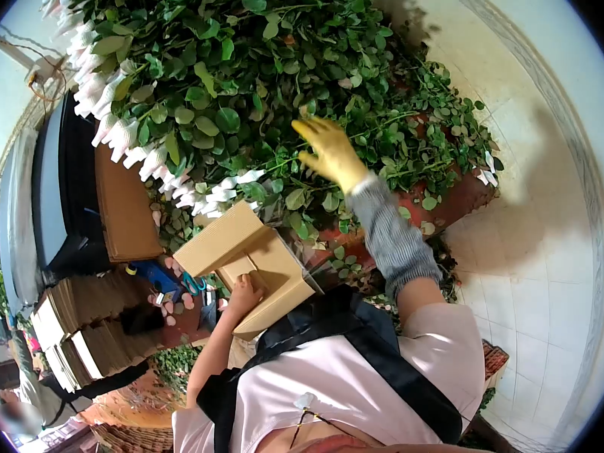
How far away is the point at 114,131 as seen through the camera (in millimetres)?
297

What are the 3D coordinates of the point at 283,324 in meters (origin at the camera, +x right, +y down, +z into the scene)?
(-0.043, 0.232, 0.511)

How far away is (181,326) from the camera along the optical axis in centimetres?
66.0

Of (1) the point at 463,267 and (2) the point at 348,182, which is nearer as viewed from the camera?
(2) the point at 348,182

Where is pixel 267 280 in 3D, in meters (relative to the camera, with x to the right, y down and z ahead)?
(-0.098, 0.154, 0.649)

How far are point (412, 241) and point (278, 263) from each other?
1.264 feet

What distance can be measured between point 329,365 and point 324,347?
3.0cm

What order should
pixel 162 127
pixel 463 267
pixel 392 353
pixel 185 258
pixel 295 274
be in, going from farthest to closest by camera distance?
pixel 463 267, pixel 295 274, pixel 185 258, pixel 162 127, pixel 392 353

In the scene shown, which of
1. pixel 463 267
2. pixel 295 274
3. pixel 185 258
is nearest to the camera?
pixel 185 258

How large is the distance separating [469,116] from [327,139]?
700 millimetres

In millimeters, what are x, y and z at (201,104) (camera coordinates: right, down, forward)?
(-186, -230, 362)

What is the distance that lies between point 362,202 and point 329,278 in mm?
333

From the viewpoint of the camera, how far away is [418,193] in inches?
26.78

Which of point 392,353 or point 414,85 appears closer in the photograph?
point 392,353

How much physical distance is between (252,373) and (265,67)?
1.803 feet

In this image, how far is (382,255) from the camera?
1.400ft

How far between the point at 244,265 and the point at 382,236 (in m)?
0.411

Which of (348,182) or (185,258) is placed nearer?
(348,182)

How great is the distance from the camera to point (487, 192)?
69.5 centimetres

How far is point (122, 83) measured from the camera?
0.743ft

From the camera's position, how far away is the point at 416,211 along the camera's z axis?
0.689 meters

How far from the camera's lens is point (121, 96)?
236 mm

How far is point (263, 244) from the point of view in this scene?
655 mm
